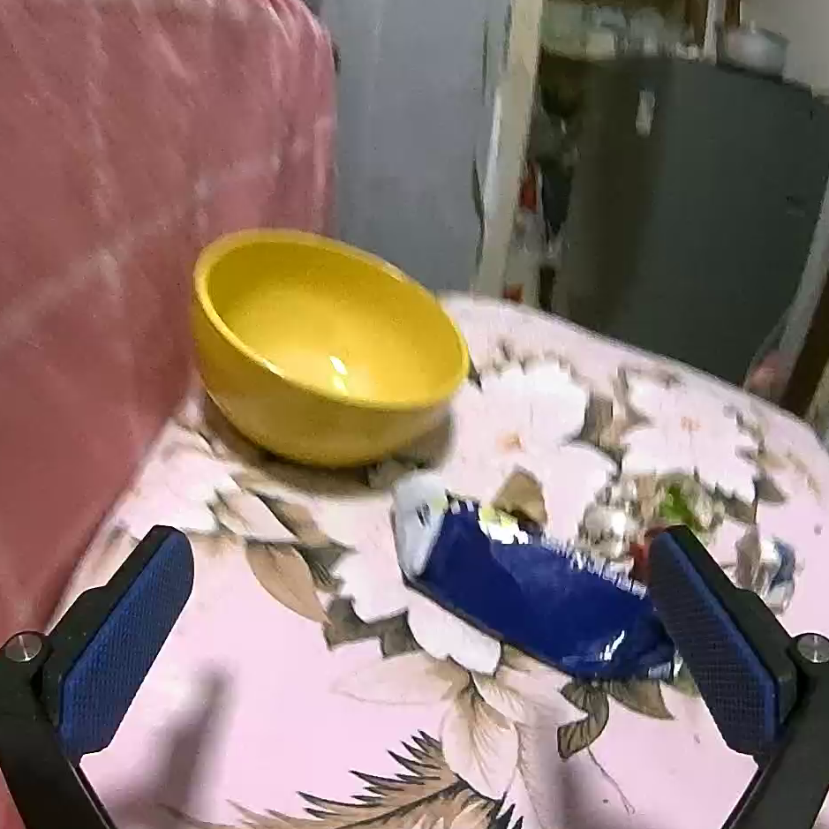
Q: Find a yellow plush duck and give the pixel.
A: I can't see the yellow plush duck here.
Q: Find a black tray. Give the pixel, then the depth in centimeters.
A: There isn't a black tray in this view.
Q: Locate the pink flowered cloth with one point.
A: (322, 734)
